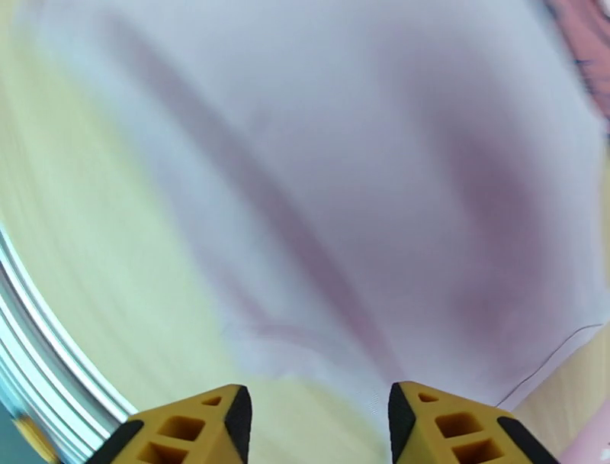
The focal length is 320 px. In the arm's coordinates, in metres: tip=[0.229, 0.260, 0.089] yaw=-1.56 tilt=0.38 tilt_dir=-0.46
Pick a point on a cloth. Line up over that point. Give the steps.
Cloth: pixel (366, 191)
Where the gripper would land: (290, 308)
Gap right in the picture ≈ 0.042 m
Gap up in the picture ≈ 0.064 m
Picture right, in the arm's axes = (cos(yaw), sin(yaw)) = (cos(-1.56), sin(-1.56)) = (0.011, -1.000)
Picture up, in the arm's axes = (-sin(yaw), cos(yaw)) = (1.000, 0.011)
Move = gap right * picture right + gap up * picture up = 0.042 * (0.011, -1.000) + 0.064 * (1.000, 0.011) = (0.064, -0.041) m
Goal = tip + move = (0.229, 0.260) + (0.064, -0.041) = (0.293, 0.219) m
Distance to move = sqrt(0.064^2 + (-0.041)^2) = 0.076 m
Lined up to begin with (within 0.02 m)? 0.076 >= 0.02, so no
